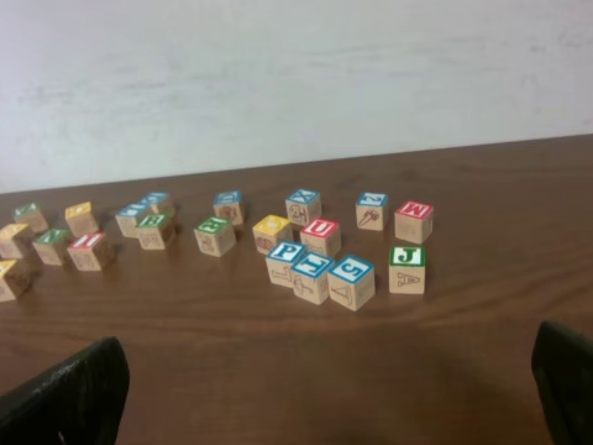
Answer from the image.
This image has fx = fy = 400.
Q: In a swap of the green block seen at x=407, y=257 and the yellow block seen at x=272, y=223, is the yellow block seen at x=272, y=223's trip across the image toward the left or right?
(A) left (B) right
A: B
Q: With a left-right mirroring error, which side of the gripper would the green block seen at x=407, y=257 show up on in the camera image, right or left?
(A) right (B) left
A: B
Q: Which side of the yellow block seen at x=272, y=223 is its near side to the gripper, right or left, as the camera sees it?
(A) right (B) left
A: A
